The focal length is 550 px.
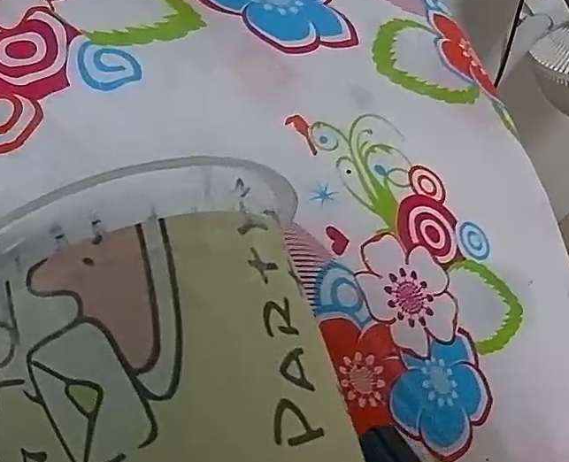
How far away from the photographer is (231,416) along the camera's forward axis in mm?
70

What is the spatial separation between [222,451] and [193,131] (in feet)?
0.440

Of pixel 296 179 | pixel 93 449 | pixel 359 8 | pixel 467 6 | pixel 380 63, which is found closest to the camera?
pixel 93 449

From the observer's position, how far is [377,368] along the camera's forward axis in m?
0.159

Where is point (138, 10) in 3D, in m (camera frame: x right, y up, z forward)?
(-0.057, 0.095, 0.211)

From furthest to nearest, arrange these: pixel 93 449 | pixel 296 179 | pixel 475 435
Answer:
pixel 296 179 → pixel 475 435 → pixel 93 449

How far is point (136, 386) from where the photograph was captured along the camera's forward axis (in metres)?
0.068

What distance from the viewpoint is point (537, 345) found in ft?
0.622

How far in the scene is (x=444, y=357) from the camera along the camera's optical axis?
6.72 inches

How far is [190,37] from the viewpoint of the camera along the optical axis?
211mm

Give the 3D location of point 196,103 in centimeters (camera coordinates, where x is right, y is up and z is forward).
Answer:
(-3.1, 4.6, 19.1)

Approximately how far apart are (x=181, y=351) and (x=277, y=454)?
0.020 m

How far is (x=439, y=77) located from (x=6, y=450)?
0.252 meters

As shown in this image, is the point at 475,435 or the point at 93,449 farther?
the point at 475,435

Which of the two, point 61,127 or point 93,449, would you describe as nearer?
point 93,449

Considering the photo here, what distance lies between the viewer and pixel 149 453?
6.5 centimetres

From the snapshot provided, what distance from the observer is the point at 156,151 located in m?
0.173

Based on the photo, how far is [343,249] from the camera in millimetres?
179

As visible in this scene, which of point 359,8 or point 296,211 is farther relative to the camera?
point 359,8

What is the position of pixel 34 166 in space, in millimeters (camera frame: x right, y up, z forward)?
(-76, 21, 155)

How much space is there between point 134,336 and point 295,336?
0.026 metres

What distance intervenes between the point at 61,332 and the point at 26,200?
0.302 ft

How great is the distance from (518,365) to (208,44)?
170mm
